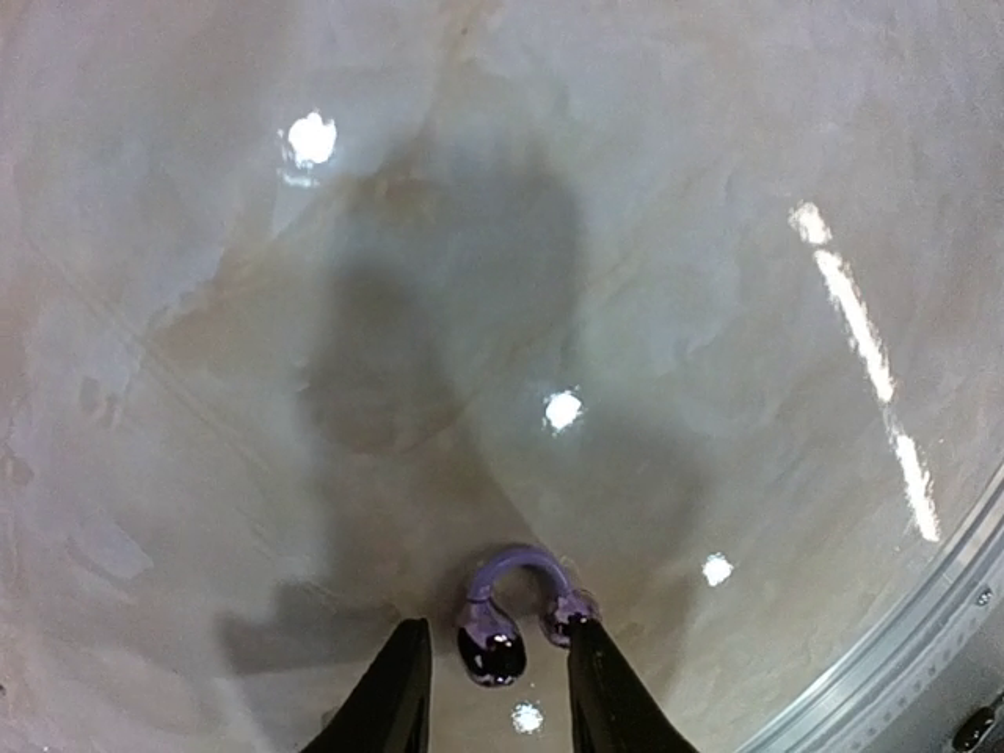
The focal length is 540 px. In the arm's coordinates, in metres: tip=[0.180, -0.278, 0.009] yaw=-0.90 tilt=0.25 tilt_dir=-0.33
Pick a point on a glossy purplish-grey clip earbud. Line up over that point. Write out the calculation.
Glossy purplish-grey clip earbud: pixel (493, 651)
Spot straight below the gripper: (499, 645)
Offset right in the picture ~ -0.001 m
Offset up in the picture ~ -0.001 m
Picture right, in the arm's axes = (cos(yaw), sin(yaw)) = (cos(-0.90), sin(-0.90)) = (0.622, -0.783)
Picture up, in the arm's axes = (-sin(yaw), cos(yaw)) = (0.783, 0.622)
Move = offset right * picture right + offset up * picture up = -0.001 * (0.622, -0.783) + (-0.001) * (0.783, 0.622) = (-0.001, 0.000) m
New position = tip + move = (0.180, -0.278) + (-0.001, 0.000) = (0.179, -0.278) m
Distance to move = sqrt((-0.001)**2 + 0.000**2) = 0.001 m
Lined up already (within 0.02 m)? 0.001 < 0.02, so yes
